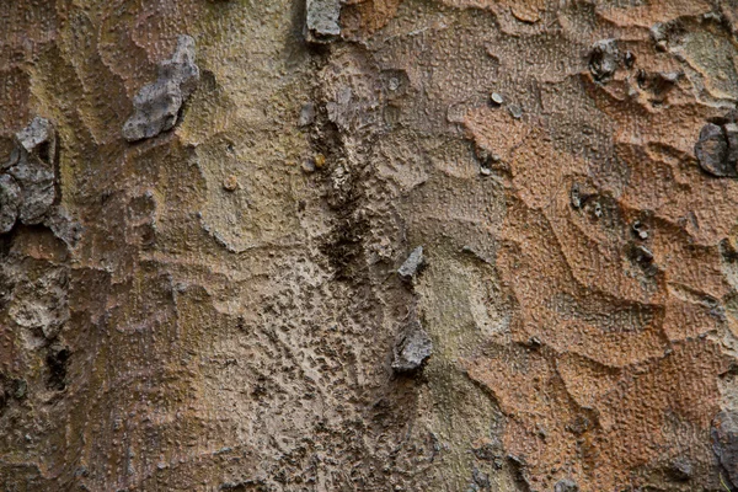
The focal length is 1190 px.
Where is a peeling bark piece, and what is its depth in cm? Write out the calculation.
Location: (164, 95)
Opposite edges: (134, 140), (193, 39)
Size in pixels = √((193 − 134)² + (140 − 39)²) = 117 px
Physical size ≈ 4.4 cm
Depth = focal length × physical size ÷ size in pixels = 1190 × 4.4 ÷ 117 = 44.8 cm
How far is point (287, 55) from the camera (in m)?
0.459
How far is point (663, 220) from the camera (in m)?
0.447
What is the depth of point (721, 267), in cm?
44.3
